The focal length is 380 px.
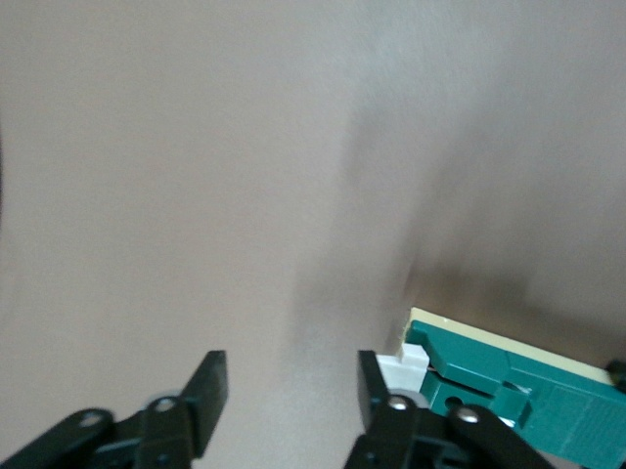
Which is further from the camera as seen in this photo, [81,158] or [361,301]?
[81,158]

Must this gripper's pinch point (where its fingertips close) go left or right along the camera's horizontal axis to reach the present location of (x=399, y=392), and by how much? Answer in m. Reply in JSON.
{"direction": "right", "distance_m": 0.053}

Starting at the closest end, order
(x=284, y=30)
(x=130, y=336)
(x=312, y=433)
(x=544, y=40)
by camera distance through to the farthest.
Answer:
(x=544, y=40), (x=284, y=30), (x=312, y=433), (x=130, y=336)

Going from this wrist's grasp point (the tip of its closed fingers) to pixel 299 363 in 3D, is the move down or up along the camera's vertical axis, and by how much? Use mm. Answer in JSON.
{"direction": "down", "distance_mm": 27}

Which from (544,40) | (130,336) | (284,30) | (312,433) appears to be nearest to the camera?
(544,40)

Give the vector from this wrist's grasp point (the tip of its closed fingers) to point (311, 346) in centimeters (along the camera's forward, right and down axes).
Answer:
(8.7, 0.8, 1.3)

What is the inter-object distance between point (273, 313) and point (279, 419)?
0.084 m

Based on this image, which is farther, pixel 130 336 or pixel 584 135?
pixel 130 336

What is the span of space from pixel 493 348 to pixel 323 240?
0.111 metres

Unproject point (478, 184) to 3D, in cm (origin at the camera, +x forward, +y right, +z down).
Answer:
(20.1, 8.7, -2.8)

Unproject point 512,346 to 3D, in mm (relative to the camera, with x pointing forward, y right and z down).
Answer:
(208, 109, 61)

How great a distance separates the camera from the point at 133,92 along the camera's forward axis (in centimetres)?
24.4

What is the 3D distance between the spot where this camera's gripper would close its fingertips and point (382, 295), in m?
0.087

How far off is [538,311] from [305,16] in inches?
8.13

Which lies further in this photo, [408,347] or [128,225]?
[128,225]

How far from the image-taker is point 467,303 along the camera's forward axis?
21.7 cm

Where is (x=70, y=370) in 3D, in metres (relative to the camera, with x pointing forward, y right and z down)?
(0.319, -0.208, 0.115)

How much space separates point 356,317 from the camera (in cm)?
23.7

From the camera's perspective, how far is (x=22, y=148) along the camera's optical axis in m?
0.279

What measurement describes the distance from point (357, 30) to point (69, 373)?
0.346m

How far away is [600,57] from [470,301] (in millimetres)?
135

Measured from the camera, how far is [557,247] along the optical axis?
19.8 centimetres

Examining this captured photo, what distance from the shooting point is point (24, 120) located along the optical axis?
0.894 ft

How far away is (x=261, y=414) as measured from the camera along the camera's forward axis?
0.901ft

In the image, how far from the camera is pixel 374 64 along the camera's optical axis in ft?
0.661

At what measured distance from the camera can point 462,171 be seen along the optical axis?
20.1 centimetres

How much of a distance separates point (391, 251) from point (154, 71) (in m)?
0.185
